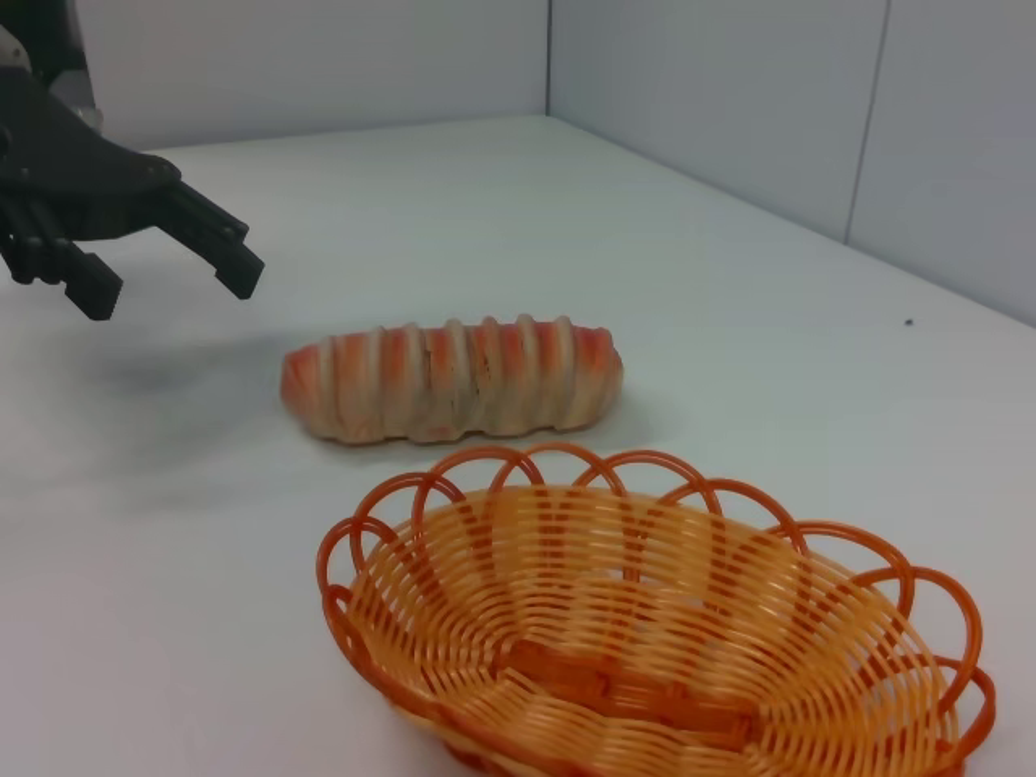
Grasp planning: width of the bread?
0.050 meters.
Longest visible extent of the bread?
0.147 meters.
What's the camera depth reading for the bread?
0.406 meters.
